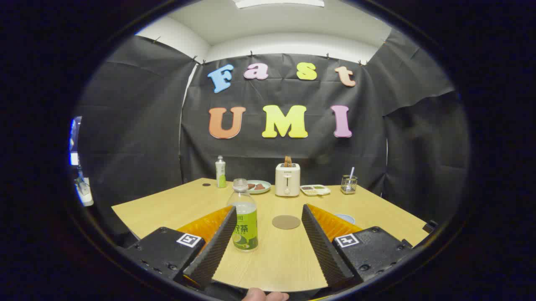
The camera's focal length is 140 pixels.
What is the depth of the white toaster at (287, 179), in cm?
67.8
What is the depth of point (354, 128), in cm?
91.1
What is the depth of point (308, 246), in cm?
24.0
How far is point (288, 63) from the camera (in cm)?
97.9
